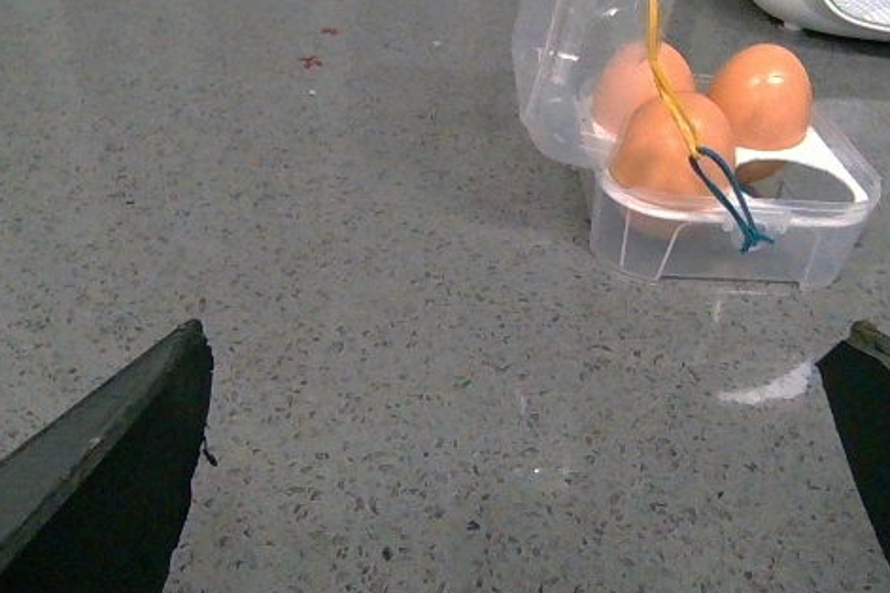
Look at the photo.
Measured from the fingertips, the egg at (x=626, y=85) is 188 millimeters away.
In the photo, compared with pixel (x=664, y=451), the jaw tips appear higher.
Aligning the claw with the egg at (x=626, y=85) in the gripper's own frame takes 55 millimeters right and 34 millimeters down.
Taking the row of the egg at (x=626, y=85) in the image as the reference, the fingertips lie below it.
